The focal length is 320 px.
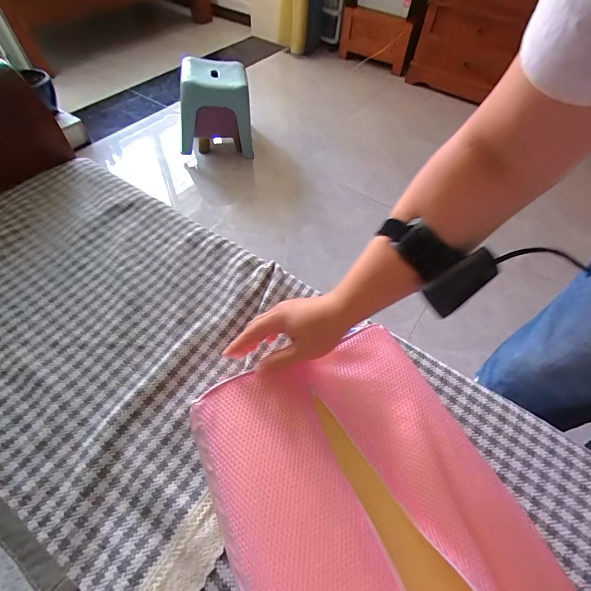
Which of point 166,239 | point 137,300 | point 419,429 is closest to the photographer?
point 419,429

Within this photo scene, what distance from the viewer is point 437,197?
289 mm

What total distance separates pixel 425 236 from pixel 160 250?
49.0 cm

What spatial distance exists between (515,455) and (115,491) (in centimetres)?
51.1

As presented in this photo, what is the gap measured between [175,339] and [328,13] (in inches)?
99.20

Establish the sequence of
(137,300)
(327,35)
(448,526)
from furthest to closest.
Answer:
(327,35) → (137,300) → (448,526)

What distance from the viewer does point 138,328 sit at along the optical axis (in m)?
0.513

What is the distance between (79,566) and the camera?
347 mm

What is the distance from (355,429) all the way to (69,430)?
368mm

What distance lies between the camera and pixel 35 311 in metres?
0.526

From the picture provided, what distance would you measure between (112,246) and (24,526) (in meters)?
0.429

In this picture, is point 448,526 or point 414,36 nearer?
point 448,526

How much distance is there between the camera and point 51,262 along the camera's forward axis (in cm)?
58.7

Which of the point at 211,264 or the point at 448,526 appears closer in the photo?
the point at 448,526

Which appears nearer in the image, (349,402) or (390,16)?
(349,402)

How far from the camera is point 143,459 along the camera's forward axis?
15.84 inches

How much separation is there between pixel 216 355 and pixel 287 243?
2.820 feet

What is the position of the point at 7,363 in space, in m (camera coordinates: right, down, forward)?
(-0.416, 0.098, 0.470)

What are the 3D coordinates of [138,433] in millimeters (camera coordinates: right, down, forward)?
(-205, 180, 424)

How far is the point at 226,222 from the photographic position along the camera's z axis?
1.320 m

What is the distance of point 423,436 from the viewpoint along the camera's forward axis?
363mm

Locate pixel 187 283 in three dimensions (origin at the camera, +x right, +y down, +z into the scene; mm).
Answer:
(-188, -21, 568)

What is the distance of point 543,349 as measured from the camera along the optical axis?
456 mm
